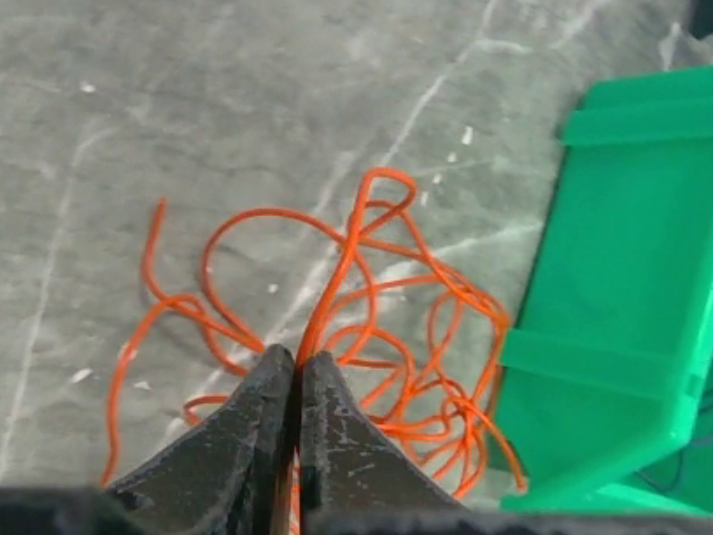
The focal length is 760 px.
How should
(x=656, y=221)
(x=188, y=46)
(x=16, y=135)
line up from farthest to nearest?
(x=656, y=221), (x=188, y=46), (x=16, y=135)

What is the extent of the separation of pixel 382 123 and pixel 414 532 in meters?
0.228

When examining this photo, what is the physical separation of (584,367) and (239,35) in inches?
6.06

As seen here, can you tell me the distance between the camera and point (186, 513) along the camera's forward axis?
0.072m

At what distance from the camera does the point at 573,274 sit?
11.14 inches

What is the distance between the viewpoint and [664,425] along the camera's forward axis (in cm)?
22.6

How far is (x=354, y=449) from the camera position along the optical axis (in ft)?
0.306

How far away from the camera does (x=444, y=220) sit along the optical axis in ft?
0.896

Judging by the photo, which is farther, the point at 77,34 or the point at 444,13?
the point at 444,13

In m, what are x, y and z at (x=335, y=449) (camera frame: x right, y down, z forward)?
(-0.003, 0.022, 0.093)

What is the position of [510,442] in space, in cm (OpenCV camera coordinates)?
(5.6, 6.4, 27.9)

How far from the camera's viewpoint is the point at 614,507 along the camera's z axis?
10.47 inches

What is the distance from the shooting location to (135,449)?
20.9 centimetres

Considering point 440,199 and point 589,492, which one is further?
point 440,199

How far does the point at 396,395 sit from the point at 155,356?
0.090m

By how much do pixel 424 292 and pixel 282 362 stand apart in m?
0.141

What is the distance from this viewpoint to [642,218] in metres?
0.266

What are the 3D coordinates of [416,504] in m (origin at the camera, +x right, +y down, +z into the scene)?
(0.006, 0.024, 0.077)

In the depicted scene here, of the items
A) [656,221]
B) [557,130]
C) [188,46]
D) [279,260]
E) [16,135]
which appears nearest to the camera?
[16,135]

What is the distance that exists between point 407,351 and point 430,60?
0.101 m

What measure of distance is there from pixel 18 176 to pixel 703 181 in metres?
0.209

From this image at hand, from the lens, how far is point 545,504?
25.3 cm

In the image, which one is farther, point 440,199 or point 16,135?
point 440,199
